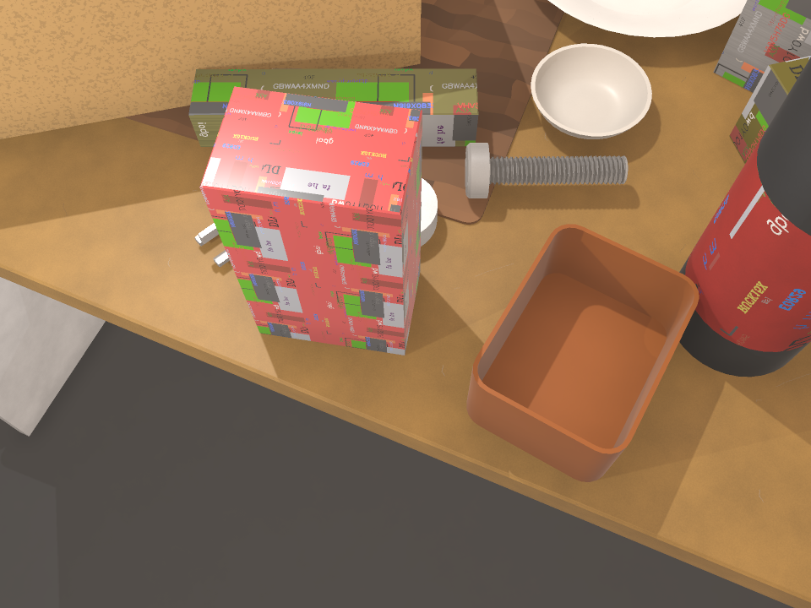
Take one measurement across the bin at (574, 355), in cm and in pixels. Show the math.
Real size: about 13.6 cm
Edges: (527, 452), (628, 248)
Size in the image = sqrt((628 - 527)^2 + (452 - 248)^2) = 228 px
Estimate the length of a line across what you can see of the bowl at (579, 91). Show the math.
Real size: about 8.6 cm
Edges: (531, 91), (651, 91)
Size in the image = 651 - 531 = 120 px
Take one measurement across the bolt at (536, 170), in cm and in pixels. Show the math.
Real size: about 11.1 cm
Edges: (465, 170), (627, 170)
Size in the image = 627 - 465 = 162 px
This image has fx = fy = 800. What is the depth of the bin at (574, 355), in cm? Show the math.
Depth = focal length * real size / size in the image = 800 * 13.6 / 228 = 47.7 cm
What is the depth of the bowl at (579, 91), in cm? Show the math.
Depth = focal length * real size / size in the image = 800 * 8.6 / 120 = 57.3 cm
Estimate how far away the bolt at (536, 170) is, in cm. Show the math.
Depth = focal length * real size / size in the image = 800 * 11.1 / 162 = 54.8 cm
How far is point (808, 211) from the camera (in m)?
0.361
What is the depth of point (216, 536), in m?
1.361
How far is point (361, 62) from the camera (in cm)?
60.6
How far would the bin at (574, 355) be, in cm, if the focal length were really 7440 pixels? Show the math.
Depth = focal length * real size / size in the image = 7440 * 13.6 / 228 = 443.8 cm
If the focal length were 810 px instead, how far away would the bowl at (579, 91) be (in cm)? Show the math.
Depth = focal length * real size / size in the image = 810 * 8.6 / 120 = 58.0 cm
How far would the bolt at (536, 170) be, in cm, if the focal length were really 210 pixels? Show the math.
Depth = focal length * real size / size in the image = 210 * 11.1 / 162 = 14.4 cm
